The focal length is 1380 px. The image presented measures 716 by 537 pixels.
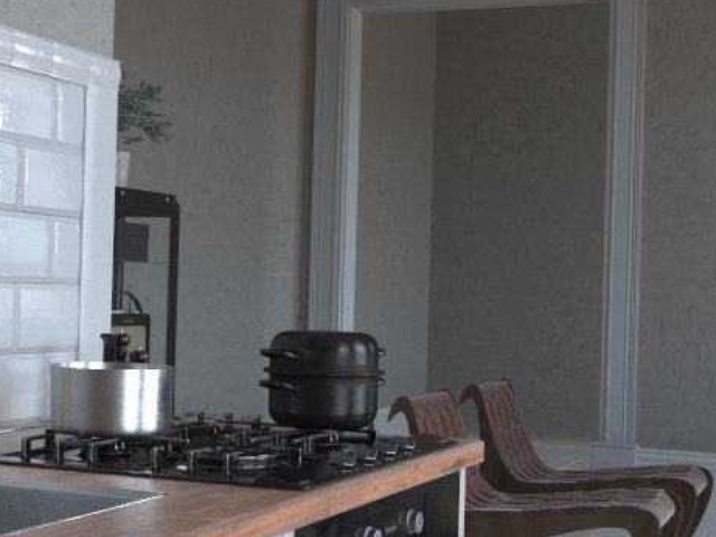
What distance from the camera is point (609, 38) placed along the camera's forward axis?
755cm

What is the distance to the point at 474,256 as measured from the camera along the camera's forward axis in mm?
10260

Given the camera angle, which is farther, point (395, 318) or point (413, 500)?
point (395, 318)

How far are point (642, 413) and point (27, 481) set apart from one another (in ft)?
20.0

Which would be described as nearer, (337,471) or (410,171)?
(337,471)

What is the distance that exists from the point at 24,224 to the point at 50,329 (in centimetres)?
20

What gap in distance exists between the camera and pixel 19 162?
231cm

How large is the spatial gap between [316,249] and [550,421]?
2776 mm

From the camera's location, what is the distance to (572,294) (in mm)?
9980

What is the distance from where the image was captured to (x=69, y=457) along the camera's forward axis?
1.92 meters

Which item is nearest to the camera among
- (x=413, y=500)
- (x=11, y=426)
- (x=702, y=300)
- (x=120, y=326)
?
(x=413, y=500)

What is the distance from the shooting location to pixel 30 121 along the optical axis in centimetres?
233

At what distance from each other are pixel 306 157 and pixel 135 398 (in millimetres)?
6369

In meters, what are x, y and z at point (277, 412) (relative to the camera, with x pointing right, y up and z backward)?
(-0.12, -0.22, -2.09)

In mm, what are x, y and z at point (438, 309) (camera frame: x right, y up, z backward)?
(608, -311, -10353)

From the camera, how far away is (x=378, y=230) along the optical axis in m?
9.39

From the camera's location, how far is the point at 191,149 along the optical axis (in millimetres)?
6963

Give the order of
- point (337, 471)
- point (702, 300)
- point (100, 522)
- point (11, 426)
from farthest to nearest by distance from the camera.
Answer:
point (702, 300) > point (11, 426) > point (337, 471) > point (100, 522)

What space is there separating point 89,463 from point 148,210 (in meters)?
3.62

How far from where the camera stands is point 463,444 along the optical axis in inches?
87.8

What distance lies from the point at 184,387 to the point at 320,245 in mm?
1554

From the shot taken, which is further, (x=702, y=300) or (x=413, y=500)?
(x=702, y=300)

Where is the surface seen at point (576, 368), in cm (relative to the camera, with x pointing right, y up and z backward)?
(158, -73, -995)
